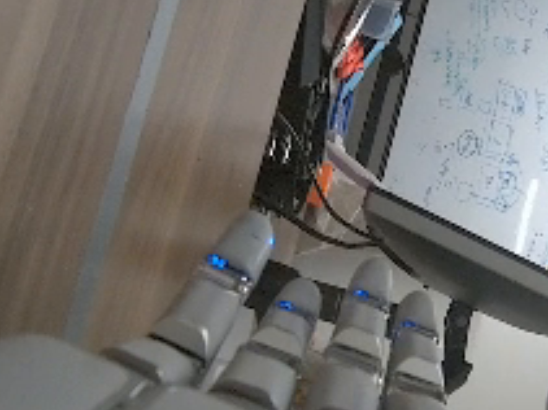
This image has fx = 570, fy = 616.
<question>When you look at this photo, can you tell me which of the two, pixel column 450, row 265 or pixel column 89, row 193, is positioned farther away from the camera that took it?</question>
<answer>Pixel column 450, row 265.</answer>
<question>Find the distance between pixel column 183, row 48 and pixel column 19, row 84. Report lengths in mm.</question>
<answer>121 mm.</answer>
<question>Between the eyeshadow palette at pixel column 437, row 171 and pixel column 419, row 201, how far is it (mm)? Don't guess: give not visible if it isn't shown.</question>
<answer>not visible</answer>
